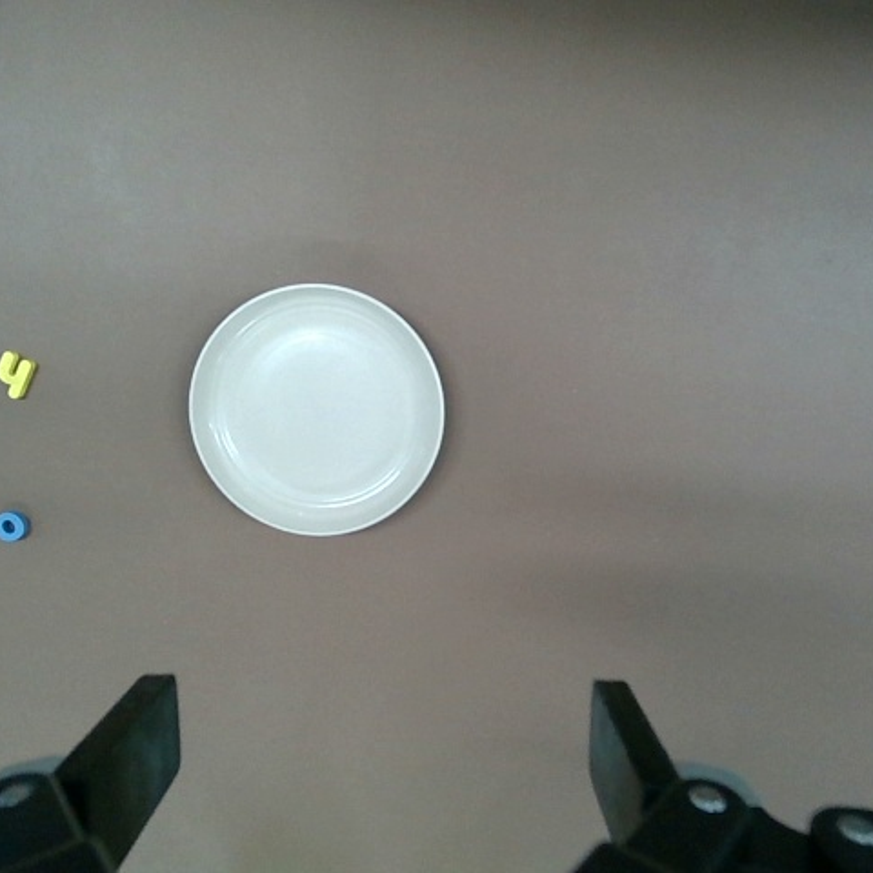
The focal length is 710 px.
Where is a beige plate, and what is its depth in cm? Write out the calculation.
Position in the image: (317, 410)
Opposite edges: (188, 410), (444, 410)
Size in pixels = 444 - 188 = 256 px
Physical size ~ 20.1 cm
Depth = focal length * physical size / size in pixels = 710 * 20.1 / 256 = 55.7 cm
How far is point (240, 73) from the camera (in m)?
0.528
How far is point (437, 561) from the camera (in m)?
0.599
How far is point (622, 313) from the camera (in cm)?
56.5
